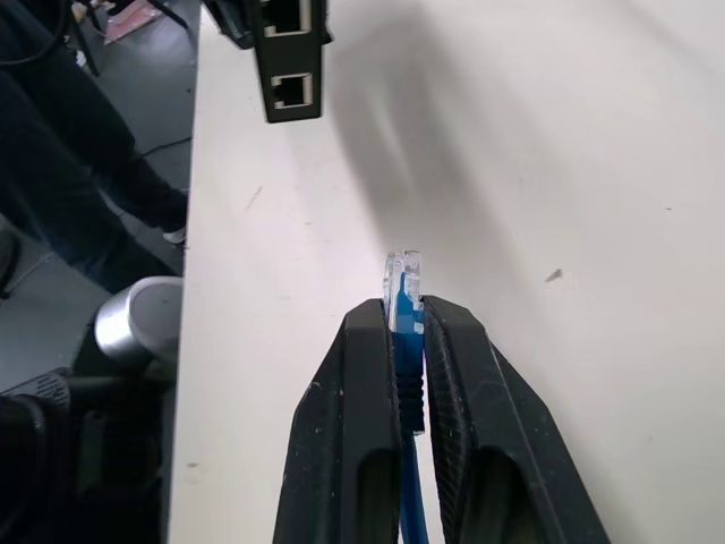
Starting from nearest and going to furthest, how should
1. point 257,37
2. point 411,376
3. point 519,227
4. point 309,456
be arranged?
point 309,456, point 411,376, point 257,37, point 519,227

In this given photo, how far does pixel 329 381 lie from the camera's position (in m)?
0.071

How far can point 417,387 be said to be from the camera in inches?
3.38

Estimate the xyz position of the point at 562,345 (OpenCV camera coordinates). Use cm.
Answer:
(7.3, 2.6, 15.6)

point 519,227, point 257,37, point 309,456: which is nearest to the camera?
point 309,456

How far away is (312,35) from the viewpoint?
133 mm

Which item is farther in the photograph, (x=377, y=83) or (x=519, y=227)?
(x=377, y=83)

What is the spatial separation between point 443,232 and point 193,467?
142 millimetres

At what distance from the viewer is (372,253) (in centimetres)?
19.9

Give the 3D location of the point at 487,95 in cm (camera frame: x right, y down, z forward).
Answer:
(6.4, -8.6, 21.8)

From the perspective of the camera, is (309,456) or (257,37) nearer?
(309,456)

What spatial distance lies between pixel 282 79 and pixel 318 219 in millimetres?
84

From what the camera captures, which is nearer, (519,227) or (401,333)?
(401,333)

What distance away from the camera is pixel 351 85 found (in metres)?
0.253

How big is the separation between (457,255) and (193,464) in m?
0.138

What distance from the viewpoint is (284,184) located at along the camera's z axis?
9.28 inches

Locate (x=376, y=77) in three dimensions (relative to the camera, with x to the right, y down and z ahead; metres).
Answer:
(0.011, -0.109, 0.250)

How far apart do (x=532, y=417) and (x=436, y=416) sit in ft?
0.054

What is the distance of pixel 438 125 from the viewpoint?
0.220 metres

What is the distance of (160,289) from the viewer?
0.380m

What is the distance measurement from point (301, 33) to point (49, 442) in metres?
0.283

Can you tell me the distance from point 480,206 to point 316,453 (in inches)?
6.06

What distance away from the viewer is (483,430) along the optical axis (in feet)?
0.200
